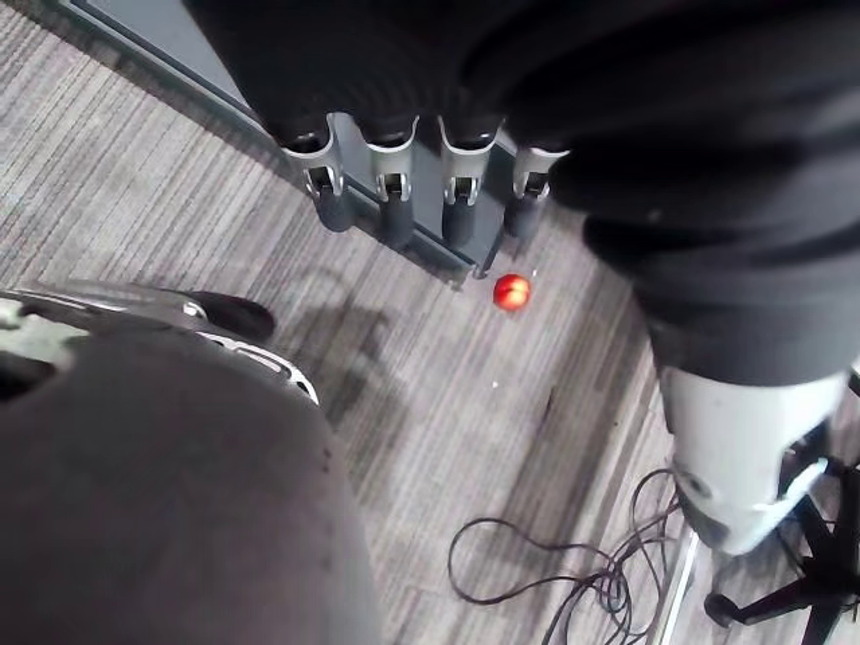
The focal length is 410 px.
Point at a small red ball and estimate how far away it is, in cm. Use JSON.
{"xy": [512, 292], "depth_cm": 66.8}
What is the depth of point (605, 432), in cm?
81.7
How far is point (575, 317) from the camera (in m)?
0.782
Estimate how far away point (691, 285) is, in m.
0.065
